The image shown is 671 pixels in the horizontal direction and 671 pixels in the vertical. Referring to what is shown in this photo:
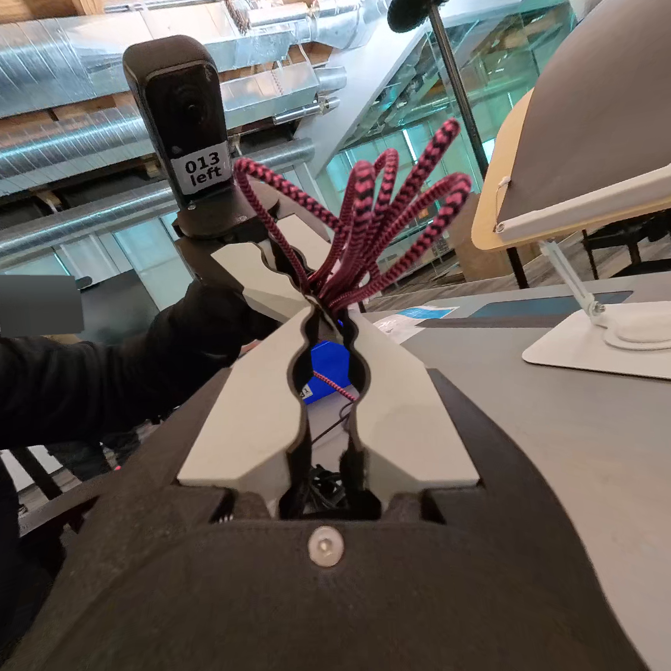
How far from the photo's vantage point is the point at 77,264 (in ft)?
13.49

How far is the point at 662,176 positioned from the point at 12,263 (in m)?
5.87

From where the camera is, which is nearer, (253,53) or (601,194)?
(601,194)

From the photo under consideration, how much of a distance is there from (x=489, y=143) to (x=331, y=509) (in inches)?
230.08

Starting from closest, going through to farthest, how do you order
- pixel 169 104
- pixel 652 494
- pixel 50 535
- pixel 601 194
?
pixel 169 104 → pixel 652 494 → pixel 601 194 → pixel 50 535

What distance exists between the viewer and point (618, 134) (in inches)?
11.79

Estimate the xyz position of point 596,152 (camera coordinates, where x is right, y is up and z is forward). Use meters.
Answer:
(0.266, 0.186, 0.314)

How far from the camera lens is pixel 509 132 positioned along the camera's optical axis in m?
0.44

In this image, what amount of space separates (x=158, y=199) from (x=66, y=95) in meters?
2.05

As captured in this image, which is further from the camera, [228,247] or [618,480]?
[618,480]

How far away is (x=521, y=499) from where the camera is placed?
0.199ft

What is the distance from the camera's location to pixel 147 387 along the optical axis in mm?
355

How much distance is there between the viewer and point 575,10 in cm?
115.0

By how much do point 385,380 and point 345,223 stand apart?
0.06 metres

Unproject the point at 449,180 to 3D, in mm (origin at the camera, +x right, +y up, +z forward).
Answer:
(29, 39, 77)

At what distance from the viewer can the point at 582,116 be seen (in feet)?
1.12

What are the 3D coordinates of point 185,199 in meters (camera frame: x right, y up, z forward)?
(-0.109, 0.098, 0.217)

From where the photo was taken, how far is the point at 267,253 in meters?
0.21

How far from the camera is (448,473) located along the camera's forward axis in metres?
0.07

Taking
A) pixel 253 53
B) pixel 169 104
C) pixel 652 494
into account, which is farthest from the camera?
pixel 253 53

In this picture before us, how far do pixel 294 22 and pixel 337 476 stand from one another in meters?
3.60

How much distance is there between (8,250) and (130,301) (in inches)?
66.34

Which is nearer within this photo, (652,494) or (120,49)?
(652,494)
